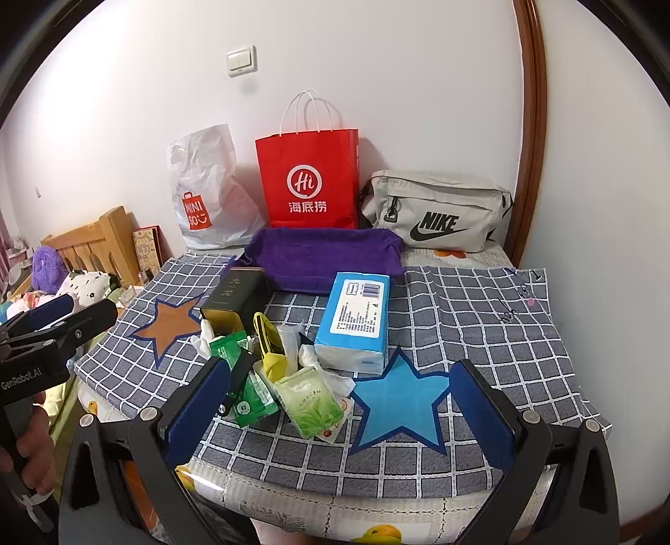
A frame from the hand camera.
The blue star @ 400,403 lies at roughly 29.9 cm from the camera.
Straight-line distance, the blue tissue pack @ 356,319 to the blue star @ 400,403: 12.8 cm.
Between the light green tissue pack @ 312,400 and the spot at pixel 217,233, the greater distance from the camera belongs to the spot at pixel 217,233.
